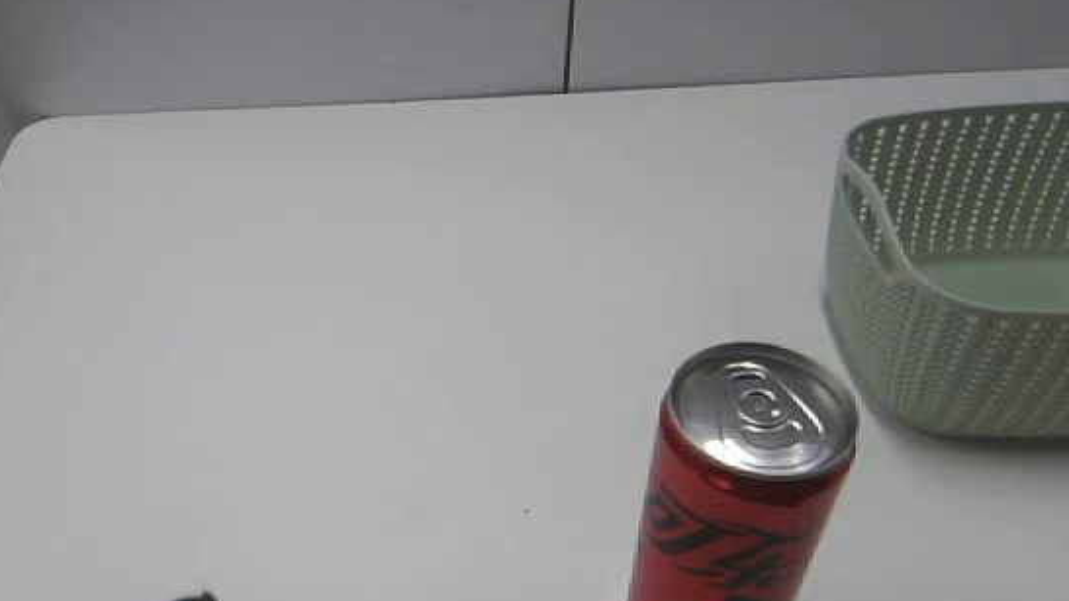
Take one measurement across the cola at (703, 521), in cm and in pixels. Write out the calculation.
Actual size ≈ 5.2 cm
Edge pixels: (643, 511), (816, 542)
Size in the image = √((816 - 643)² + (542 - 511)²) = 176 px
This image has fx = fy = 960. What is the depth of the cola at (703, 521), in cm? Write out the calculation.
Depth = focal length · actual size / size in the image = 960 · 5.2 / 176 = 28.4 cm
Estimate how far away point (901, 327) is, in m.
0.406
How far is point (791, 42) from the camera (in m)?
0.674
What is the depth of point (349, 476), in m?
0.441
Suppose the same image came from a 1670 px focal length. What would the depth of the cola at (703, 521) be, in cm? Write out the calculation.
Depth = focal length · actual size / size in the image = 1670 · 5.2 / 176 = 49.3 cm
